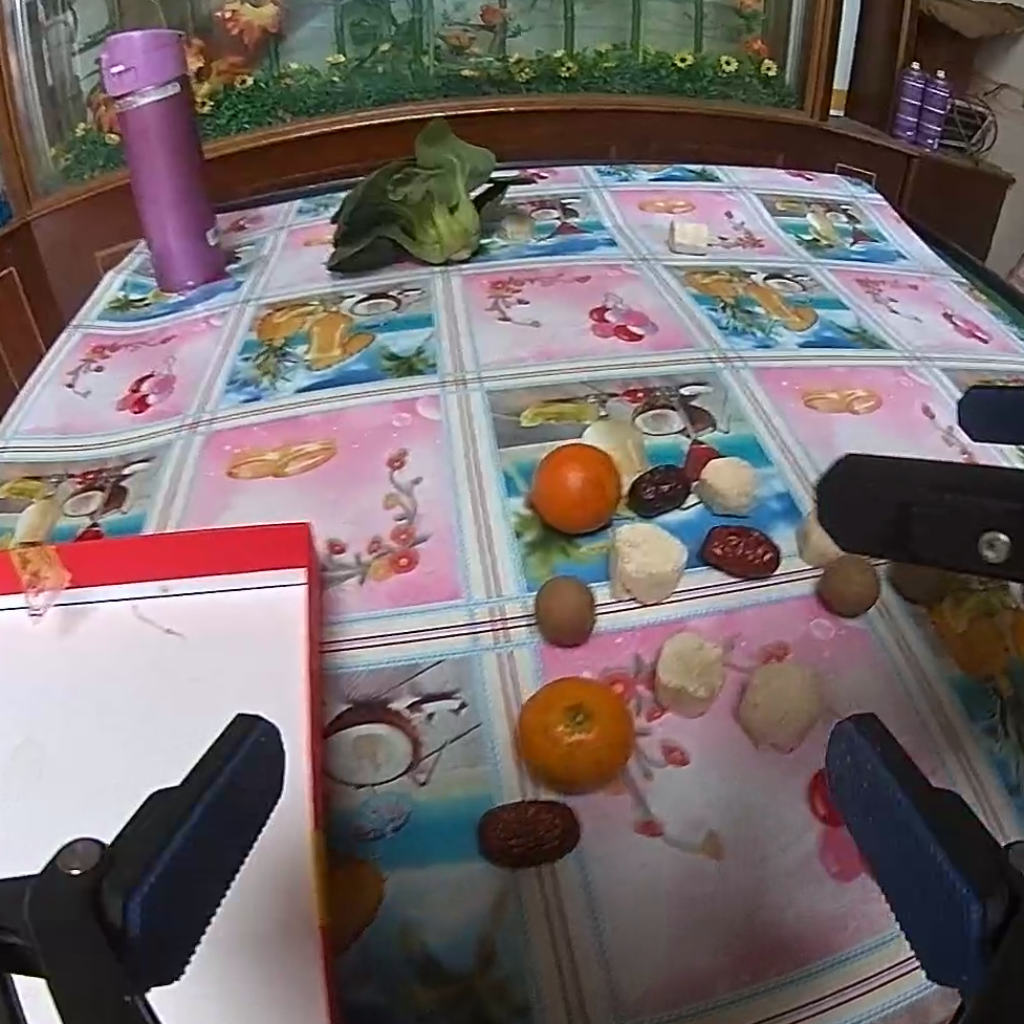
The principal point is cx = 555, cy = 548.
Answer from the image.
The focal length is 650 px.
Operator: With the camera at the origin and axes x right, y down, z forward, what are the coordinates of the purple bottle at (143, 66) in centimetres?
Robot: (-28.5, -32.7, 28.7)
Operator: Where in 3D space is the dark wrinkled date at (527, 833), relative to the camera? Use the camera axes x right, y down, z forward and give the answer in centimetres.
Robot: (-0.7, 7.7, 15.6)
